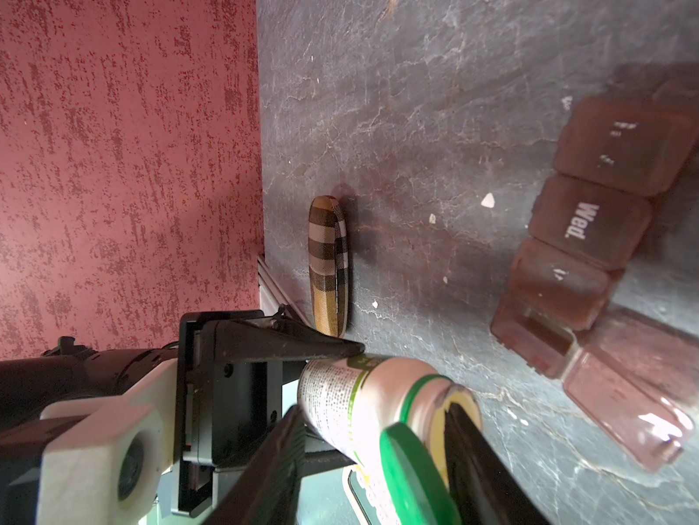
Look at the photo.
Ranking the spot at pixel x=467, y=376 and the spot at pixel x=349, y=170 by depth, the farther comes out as the spot at pixel x=349, y=170.
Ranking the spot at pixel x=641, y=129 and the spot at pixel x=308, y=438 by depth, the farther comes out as the spot at pixel x=308, y=438.
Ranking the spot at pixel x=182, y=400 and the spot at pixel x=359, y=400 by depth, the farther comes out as the spot at pixel x=182, y=400.
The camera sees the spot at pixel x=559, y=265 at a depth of 0.126 m.
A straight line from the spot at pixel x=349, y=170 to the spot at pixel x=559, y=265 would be 0.229 m long.
